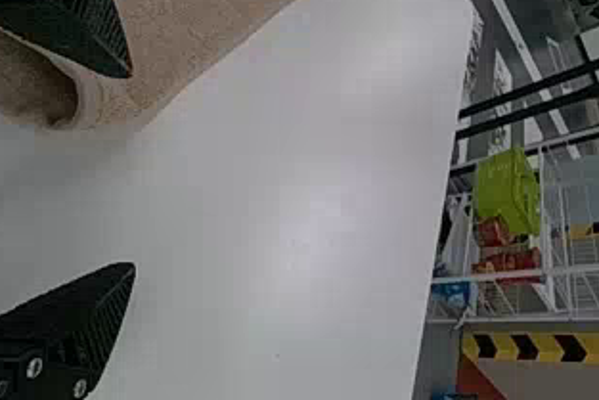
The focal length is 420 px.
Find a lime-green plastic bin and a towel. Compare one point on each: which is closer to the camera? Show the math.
Lime-green plastic bin: pixel (508, 188), depth ≈ 170.0 cm
Towel: pixel (201, 12), depth ≈ 32.1 cm
Comparison: 32.1 < 170.0
Answer: towel
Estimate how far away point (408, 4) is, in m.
0.679
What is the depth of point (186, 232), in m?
0.281
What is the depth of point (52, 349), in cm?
12.7
